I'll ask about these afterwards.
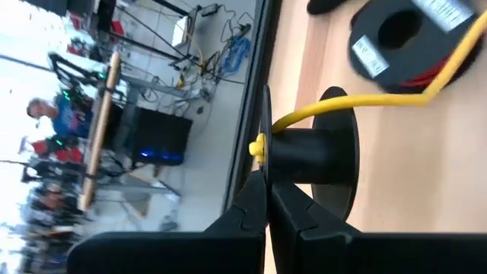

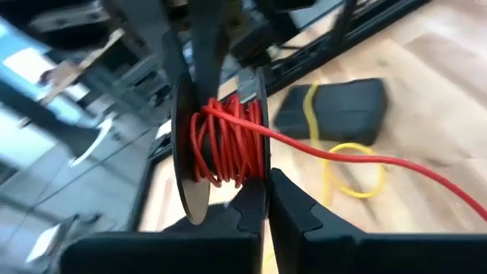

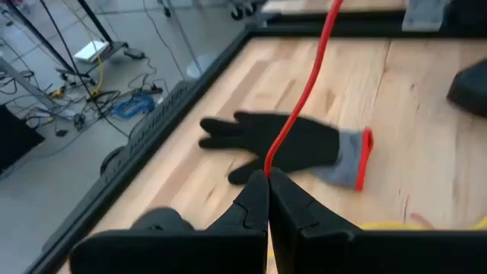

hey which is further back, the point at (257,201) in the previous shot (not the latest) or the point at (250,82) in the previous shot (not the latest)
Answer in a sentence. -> Of the point at (257,201) in the previous shot (not the latest) and the point at (250,82) in the previous shot (not the latest), the one sitting further away is the point at (250,82) in the previous shot (not the latest).
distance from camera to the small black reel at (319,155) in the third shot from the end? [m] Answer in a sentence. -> Measured from the camera, the small black reel at (319,155) in the third shot from the end is 0.11 m away.
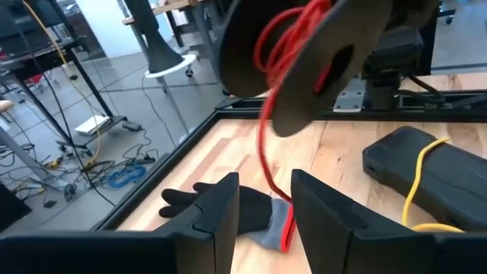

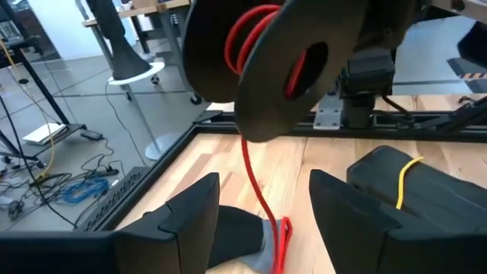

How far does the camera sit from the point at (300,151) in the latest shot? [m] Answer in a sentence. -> The camera's distance to the point at (300,151) in the latest shot comes out to 0.48 m.
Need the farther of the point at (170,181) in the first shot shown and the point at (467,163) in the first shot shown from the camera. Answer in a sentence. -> Out of the point at (170,181) in the first shot shown and the point at (467,163) in the first shot shown, the one further from the camera is the point at (170,181) in the first shot shown.
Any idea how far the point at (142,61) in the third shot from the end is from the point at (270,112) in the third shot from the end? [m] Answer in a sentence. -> From the point at (142,61) in the third shot from the end to the point at (270,112) in the third shot from the end it is 2.44 m.
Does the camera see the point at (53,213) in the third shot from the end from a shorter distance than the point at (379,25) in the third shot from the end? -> No
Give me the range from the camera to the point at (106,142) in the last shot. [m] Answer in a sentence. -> The distance between the lens and the point at (106,142) in the last shot is 2.37 m.
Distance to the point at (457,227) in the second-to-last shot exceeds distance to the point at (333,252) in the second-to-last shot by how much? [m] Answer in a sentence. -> From the camera, the point at (457,227) in the second-to-last shot is more distant than the point at (333,252) in the second-to-last shot by 0.18 m.
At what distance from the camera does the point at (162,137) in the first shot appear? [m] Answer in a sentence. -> Measured from the camera, the point at (162,137) in the first shot is 2.28 m away.
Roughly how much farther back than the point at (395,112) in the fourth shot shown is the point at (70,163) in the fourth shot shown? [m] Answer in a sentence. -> Taking the point at (395,112) in the fourth shot shown as the reference, the point at (70,163) in the fourth shot shown is farther away by 1.97 m.
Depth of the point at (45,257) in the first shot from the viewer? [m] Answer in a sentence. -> The point at (45,257) in the first shot appears at a camera distance of 3.85 m.
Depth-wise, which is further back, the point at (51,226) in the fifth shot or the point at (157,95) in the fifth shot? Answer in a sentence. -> Comparing how far the point at (51,226) in the fifth shot and the point at (157,95) in the fifth shot are from the camera, the farther is the point at (157,95) in the fifth shot.
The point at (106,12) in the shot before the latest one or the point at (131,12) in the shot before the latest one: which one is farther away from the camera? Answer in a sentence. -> As for the point at (106,12) in the shot before the latest one and the point at (131,12) in the shot before the latest one, the farther away is the point at (106,12) in the shot before the latest one.
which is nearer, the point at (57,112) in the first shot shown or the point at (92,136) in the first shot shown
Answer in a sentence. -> Looking at the point at (57,112) in the first shot shown and the point at (92,136) in the first shot shown, the camera sits closer to the point at (92,136) in the first shot shown.
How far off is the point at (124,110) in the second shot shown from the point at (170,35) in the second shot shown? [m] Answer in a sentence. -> From the point at (170,35) in the second shot shown to the point at (124,110) in the second shot shown it is 2.66 m.
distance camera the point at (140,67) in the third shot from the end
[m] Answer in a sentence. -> Measured from the camera, the point at (140,67) in the third shot from the end is 2.33 m away.
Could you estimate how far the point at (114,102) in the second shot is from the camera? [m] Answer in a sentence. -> The distance between the lens and the point at (114,102) in the second shot is 2.42 m.
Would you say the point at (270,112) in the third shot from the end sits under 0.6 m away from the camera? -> Yes
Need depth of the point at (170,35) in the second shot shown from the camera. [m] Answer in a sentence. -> Looking through the camera, the point at (170,35) in the second shot shown is about 0.12 m away.
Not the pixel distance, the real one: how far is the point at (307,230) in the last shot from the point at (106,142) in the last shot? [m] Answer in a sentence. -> In the real scene, the point at (307,230) in the last shot and the point at (106,142) in the last shot are separated by 2.49 m, point to point.
